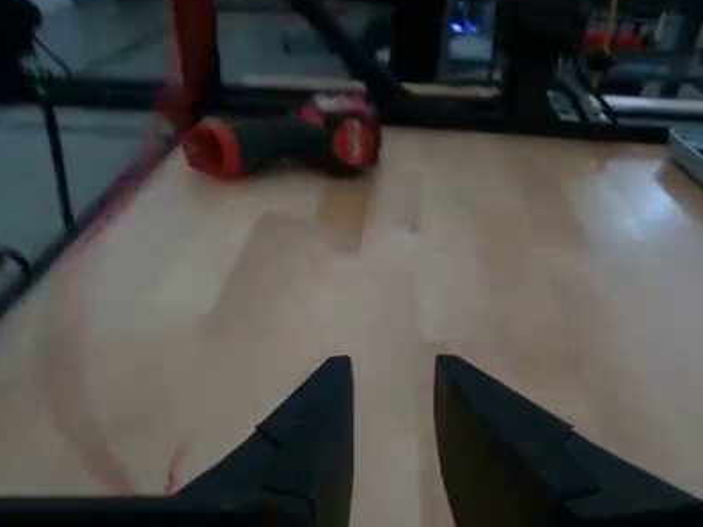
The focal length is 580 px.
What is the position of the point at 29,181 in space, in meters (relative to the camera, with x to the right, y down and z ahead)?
(-1.270, -0.321, 2.237)

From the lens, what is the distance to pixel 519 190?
512 millimetres

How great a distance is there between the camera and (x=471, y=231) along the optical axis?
0.445 m

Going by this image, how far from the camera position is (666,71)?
8.777ft

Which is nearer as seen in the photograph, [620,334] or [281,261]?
[620,334]

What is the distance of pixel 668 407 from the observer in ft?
0.962

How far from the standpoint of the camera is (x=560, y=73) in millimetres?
637

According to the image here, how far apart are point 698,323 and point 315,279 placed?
240 millimetres

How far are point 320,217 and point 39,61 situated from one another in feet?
1.543

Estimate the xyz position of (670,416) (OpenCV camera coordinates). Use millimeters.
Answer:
(159, 76, 287)

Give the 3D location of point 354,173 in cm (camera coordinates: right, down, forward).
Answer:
(0.2, -8.2, 52.8)

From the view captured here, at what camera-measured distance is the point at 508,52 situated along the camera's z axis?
2.020 ft

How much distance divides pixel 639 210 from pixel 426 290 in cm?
23.3

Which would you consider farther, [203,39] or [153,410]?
[203,39]

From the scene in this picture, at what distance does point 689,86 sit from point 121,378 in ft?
9.748

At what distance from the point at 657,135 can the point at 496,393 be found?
0.639 metres

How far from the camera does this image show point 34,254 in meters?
0.400

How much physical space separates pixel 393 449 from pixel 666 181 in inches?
16.63

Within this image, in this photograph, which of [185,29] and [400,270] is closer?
[400,270]

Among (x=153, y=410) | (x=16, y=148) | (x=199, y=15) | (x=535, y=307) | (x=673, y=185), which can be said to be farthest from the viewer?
(x=16, y=148)

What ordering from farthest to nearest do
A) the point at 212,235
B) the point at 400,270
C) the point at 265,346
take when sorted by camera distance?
the point at 212,235, the point at 400,270, the point at 265,346

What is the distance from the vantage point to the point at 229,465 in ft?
0.206

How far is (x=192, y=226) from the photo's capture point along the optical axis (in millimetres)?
438
